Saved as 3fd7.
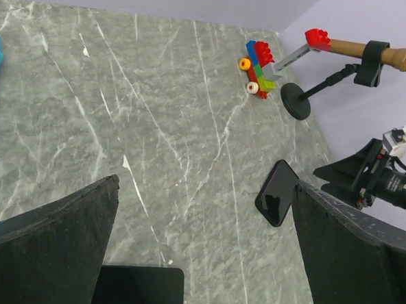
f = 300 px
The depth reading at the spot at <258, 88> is 0.69 metres.
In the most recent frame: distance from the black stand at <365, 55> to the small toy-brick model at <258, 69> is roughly 0.23 metres
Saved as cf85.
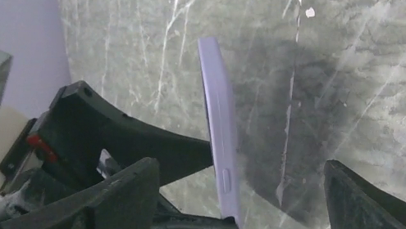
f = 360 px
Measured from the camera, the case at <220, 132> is 0.18 metres away.
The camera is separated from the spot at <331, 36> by 0.20 metres.
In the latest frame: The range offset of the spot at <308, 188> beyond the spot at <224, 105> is 0.08 metres.
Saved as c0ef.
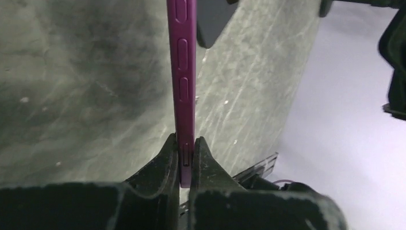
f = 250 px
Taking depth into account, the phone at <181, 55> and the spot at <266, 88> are 0.40 metres apart.
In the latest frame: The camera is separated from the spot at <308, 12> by 0.56 metres.
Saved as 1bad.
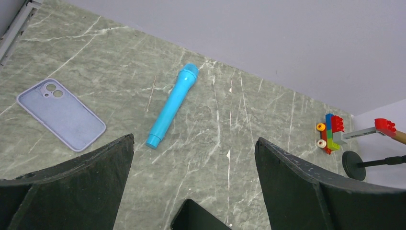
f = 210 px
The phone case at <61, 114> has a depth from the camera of 0.40 metres.
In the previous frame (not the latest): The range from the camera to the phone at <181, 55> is 0.09 metres.
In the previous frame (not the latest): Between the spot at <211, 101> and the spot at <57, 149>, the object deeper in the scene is the spot at <211, 101>.
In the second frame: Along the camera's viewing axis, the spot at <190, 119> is 0.36 metres out.
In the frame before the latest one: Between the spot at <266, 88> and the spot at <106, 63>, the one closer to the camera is the spot at <106, 63>.
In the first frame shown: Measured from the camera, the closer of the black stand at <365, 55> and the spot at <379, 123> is the black stand at <365, 55>.
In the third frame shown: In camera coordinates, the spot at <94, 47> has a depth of 0.13 metres.
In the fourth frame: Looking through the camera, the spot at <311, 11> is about 0.47 metres away.
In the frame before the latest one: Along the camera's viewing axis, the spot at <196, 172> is 0.09 metres out.
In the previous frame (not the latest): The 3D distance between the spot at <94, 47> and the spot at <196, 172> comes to 0.09 metres.
